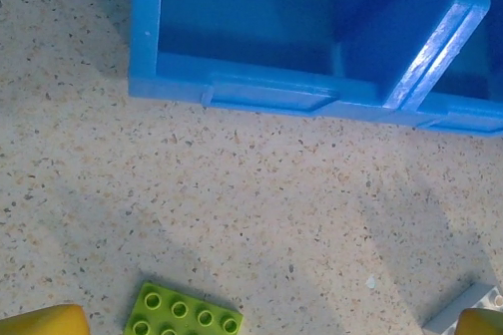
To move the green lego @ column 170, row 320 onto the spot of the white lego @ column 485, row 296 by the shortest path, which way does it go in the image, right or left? right
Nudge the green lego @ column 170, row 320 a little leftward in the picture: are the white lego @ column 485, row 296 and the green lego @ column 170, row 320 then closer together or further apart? further apart
